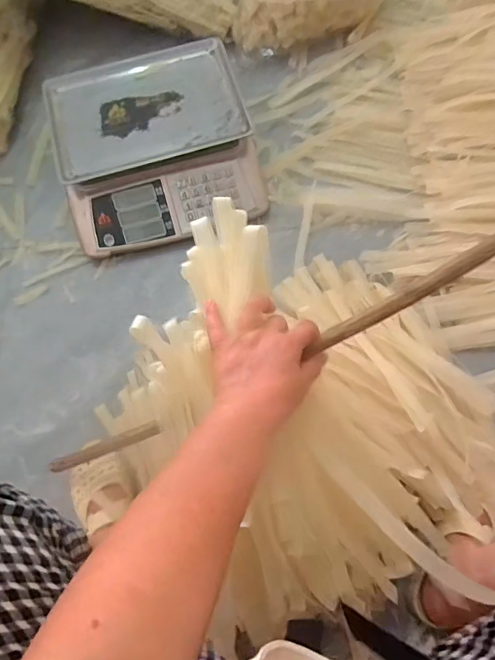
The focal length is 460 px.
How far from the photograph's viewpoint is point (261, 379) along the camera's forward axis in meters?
0.395

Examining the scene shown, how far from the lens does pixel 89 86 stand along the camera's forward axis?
2.782ft

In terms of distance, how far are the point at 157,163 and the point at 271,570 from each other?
2.191 ft

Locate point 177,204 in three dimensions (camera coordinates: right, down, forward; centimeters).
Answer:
(-12.3, -22.0, 80.9)

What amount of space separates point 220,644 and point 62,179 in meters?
0.726

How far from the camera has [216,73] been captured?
2.753 feet

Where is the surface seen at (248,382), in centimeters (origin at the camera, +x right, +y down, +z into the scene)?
(0.1, 4.4, 39.1)

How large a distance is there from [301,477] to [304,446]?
0.094 ft

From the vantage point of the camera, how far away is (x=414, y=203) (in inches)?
32.36

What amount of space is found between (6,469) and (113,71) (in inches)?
28.51

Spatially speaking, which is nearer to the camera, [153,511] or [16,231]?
[153,511]

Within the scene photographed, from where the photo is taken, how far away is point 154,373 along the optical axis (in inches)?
20.20

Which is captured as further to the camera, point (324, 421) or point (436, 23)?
point (436, 23)

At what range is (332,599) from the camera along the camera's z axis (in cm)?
43.6

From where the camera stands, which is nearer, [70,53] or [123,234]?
[123,234]

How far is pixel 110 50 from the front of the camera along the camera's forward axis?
41.54 inches

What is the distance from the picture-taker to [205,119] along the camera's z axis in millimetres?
806

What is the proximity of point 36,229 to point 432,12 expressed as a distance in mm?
939

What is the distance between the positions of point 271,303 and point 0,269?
614mm

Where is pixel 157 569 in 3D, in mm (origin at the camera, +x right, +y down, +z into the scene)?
(-53, 142, 273)

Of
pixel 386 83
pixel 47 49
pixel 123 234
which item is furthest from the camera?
pixel 47 49

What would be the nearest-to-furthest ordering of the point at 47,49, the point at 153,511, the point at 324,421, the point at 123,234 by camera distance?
1. the point at 153,511
2. the point at 324,421
3. the point at 123,234
4. the point at 47,49

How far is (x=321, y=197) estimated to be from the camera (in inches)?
33.53
